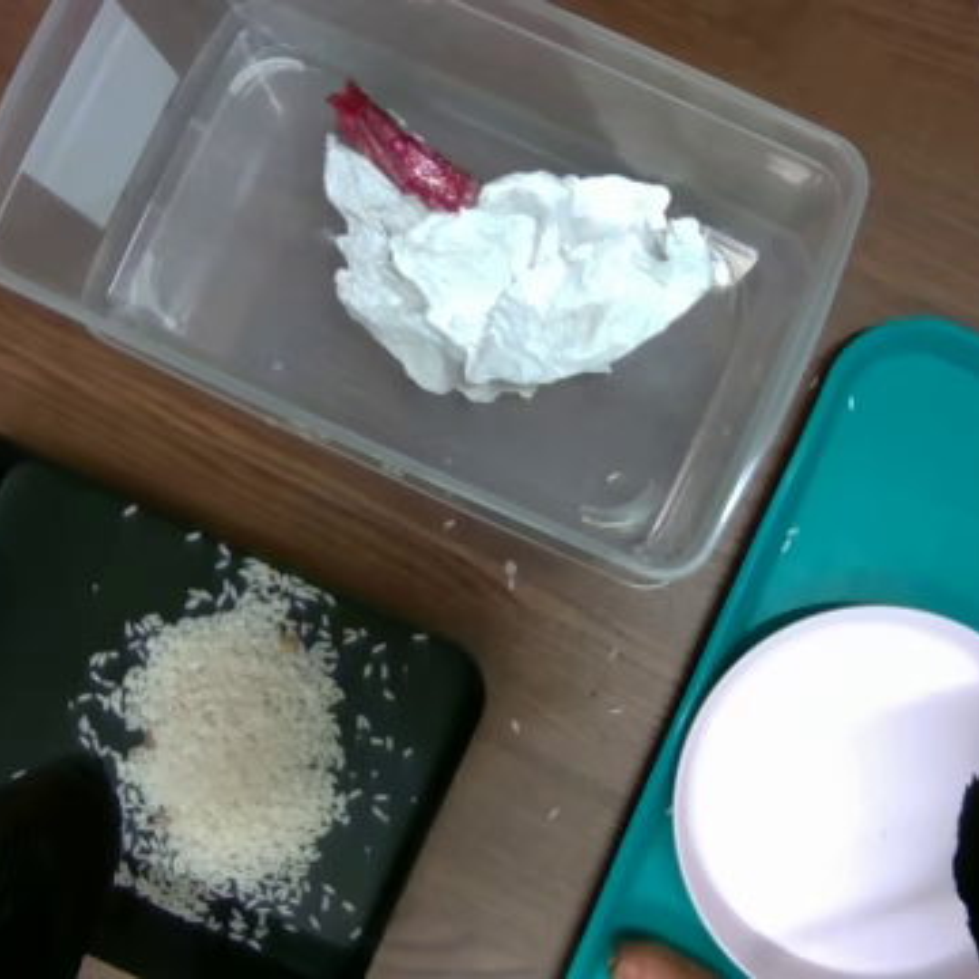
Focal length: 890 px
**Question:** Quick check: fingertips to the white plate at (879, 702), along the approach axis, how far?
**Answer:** 26.0 cm.

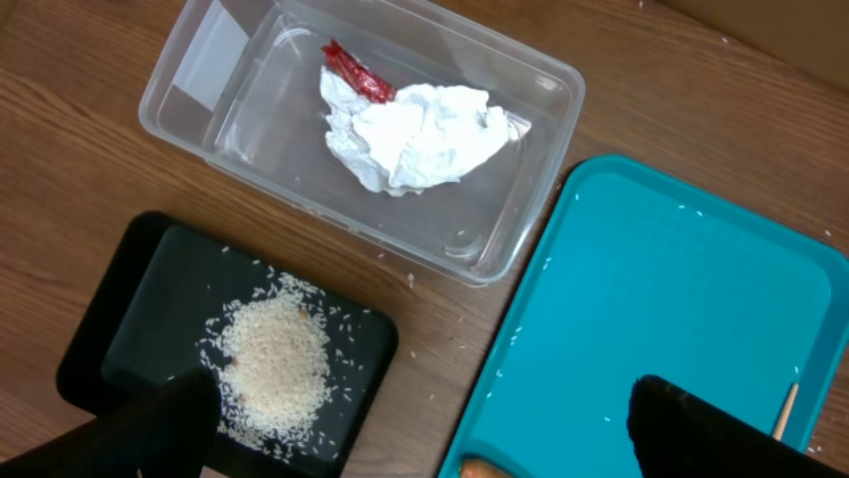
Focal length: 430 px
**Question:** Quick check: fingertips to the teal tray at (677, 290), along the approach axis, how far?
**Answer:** 28.8 cm.

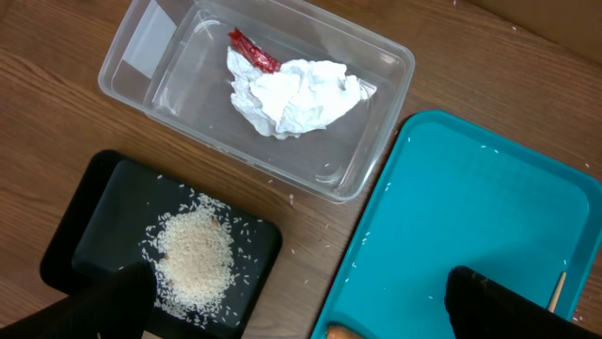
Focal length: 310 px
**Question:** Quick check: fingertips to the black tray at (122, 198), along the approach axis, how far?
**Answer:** 29.1 cm.

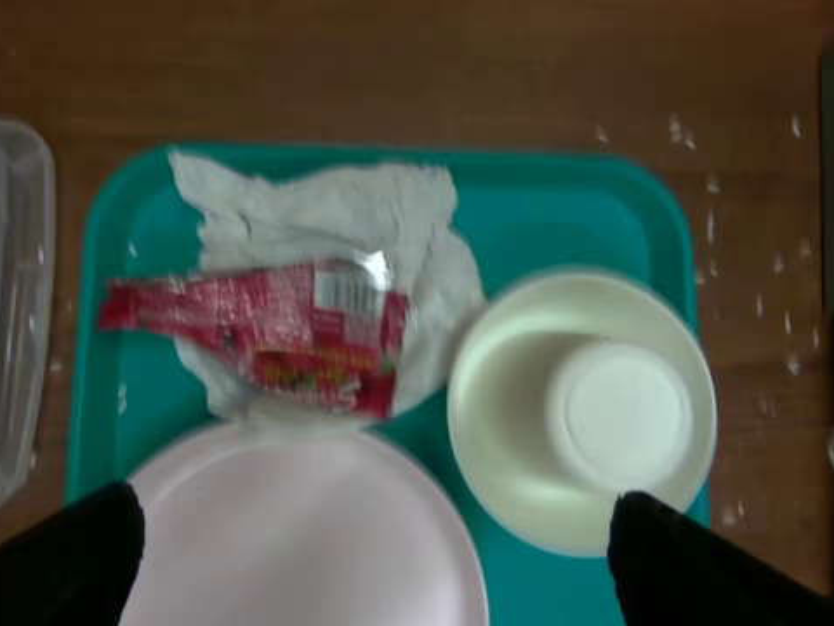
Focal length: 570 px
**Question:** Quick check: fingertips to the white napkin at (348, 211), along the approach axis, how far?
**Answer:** 19.0 cm.

